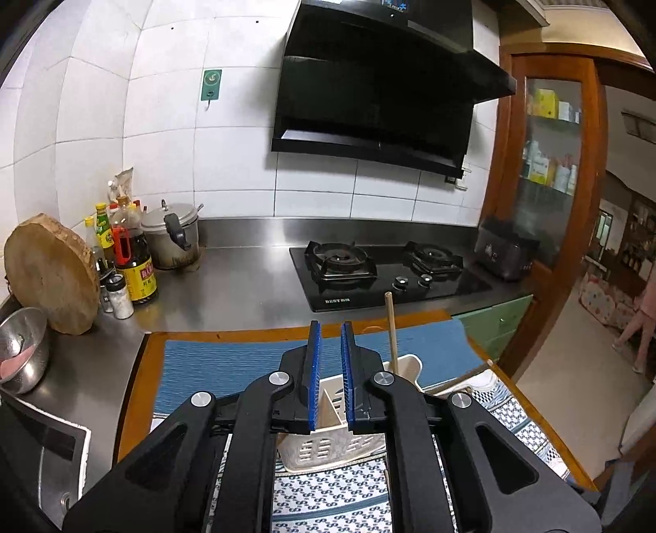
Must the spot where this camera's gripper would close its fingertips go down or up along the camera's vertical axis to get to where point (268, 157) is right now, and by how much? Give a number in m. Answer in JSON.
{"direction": "up", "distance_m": 0.446}

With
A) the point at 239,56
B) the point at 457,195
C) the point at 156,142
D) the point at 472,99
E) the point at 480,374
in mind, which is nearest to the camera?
the point at 480,374

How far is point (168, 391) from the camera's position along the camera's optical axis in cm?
33.5

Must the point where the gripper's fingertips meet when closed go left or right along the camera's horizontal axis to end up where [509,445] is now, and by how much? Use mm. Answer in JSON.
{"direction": "right", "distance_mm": 47}

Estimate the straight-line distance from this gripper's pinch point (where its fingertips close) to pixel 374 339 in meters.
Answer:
0.420

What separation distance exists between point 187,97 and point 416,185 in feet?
3.511

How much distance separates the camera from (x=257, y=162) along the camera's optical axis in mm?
880

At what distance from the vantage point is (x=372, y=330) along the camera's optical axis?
588mm

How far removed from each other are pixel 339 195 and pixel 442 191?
0.559 metres

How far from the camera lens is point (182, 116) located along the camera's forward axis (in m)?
0.702

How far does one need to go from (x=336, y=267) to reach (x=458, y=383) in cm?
52.6

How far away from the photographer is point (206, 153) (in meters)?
0.800

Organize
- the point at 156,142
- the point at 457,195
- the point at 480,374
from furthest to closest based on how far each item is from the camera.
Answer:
1. the point at 457,195
2. the point at 156,142
3. the point at 480,374

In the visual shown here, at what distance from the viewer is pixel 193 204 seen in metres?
0.869

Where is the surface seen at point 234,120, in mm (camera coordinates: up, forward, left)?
(535, 775, 356)

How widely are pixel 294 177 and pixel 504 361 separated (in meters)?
1.472

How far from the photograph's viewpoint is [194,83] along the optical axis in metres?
0.654

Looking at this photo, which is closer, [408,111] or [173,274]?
[173,274]

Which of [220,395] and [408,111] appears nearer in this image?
[220,395]

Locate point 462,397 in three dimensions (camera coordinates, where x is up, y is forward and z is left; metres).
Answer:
(-0.040, 0.062, -0.040)

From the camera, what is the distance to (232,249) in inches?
37.37

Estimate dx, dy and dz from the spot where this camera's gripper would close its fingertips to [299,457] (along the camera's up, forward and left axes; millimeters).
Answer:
(-197, 107, 37)

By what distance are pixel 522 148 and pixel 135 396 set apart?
1.796 meters

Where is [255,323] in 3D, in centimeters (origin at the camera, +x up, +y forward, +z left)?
(-14.1, 58.4, 18.3)

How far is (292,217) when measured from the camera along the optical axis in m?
1.011

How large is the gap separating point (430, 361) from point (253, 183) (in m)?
0.847
